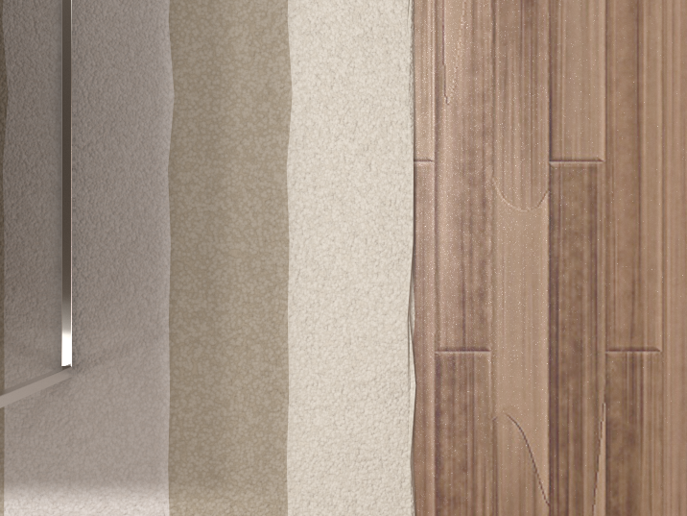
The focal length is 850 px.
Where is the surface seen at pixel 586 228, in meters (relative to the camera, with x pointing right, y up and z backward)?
(0.37, 0.04, -1.26)

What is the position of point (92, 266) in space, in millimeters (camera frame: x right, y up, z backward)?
(-377, -12, -1311)

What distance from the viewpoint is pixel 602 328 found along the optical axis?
4.16 feet

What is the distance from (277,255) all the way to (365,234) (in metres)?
0.13

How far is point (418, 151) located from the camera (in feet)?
4.19

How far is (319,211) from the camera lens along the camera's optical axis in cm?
128

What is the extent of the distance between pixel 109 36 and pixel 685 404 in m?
1.03

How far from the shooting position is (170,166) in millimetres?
1294

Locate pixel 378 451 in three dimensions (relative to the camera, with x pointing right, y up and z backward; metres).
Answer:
(0.05, -0.29, -1.29)

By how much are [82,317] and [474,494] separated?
0.65 meters

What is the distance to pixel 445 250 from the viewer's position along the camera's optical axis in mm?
1280

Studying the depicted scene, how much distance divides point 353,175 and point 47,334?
52 cm

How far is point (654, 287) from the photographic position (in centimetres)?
126

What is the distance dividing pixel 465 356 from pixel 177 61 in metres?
0.62

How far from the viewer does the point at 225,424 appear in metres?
1.30

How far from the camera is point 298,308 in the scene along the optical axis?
1292 mm

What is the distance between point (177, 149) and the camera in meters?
1.29

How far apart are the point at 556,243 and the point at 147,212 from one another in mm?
617
